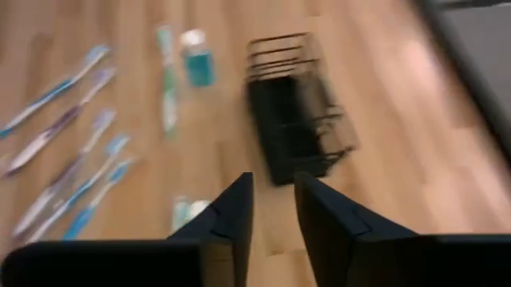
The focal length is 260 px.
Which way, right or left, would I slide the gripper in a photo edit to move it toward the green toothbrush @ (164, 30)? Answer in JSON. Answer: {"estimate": "left"}
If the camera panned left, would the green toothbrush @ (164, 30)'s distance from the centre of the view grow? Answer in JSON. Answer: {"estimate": "no"}
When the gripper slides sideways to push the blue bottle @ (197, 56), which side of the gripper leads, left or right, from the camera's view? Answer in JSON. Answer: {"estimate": "left"}
